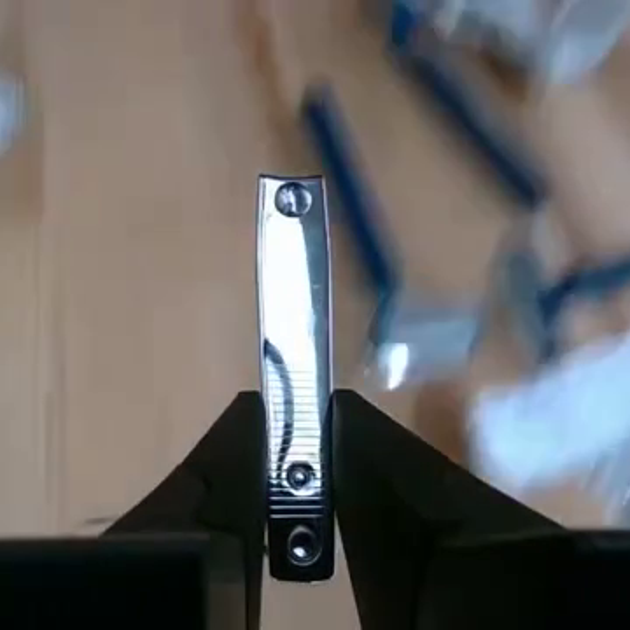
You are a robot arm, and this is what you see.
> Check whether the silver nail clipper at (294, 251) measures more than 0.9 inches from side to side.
no
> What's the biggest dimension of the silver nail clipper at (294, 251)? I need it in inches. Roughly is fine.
It's about 3 inches long.
